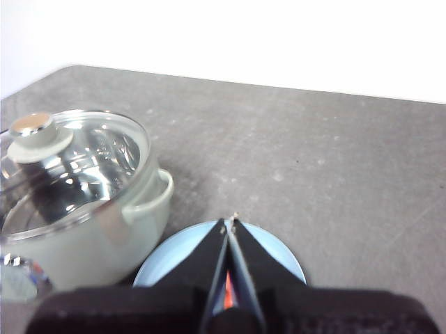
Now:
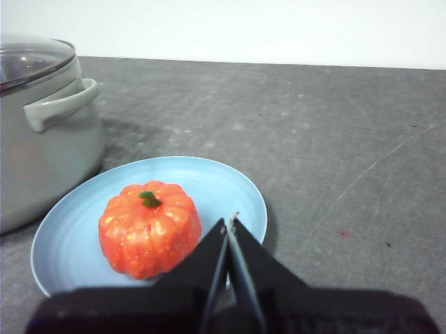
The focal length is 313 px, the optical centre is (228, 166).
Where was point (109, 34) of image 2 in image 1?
[153, 52]
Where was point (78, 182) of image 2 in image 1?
[155, 244]
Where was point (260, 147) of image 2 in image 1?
[299, 205]
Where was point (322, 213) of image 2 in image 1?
[353, 286]
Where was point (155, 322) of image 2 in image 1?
on the gripper
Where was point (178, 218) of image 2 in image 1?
hidden
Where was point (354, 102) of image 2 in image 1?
[387, 150]
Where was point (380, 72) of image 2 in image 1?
[415, 107]
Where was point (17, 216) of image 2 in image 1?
[113, 283]
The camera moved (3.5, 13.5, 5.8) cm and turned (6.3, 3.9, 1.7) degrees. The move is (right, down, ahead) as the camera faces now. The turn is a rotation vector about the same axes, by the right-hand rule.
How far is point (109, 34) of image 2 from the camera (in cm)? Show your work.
Same point in image 1: (153, 52)
Lens distortion: small
Without the rotation = (153, 52) rotated by (-6.3, -3.9, -1.7) degrees = (130, 90)
Parallax in y = 90 - 34 = 56 px
Pixels from centre = 90 - 166 = -76 px
Depth = (focal length * move down - pixels from centre * move ahead) / parallax = (313 * 13.5 - (-76) * 5.8) / 56 = (4225.5 - (-440.8)) / 56 = 4666.3 / 56 = 83.3 cm
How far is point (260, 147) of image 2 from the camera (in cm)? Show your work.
Same point in image 1: (299, 205)
Lens distortion: small
Without the rotation = (299, 205) rotated by (-6.3, -3.9, -1.7) degrees = (280, 238)
Parallax in y = 238 - 147 = 91 px
Pixels from centre = 238 - 166 = 72 px
Depth = (focal length * move down - pixels from centre * move ahead) / parallax = (313 * 13.5 - 72 * 5.8) / 91 = (4225.5 - 417.6) / 91 = 3807.9 / 91 = 41.8 cm
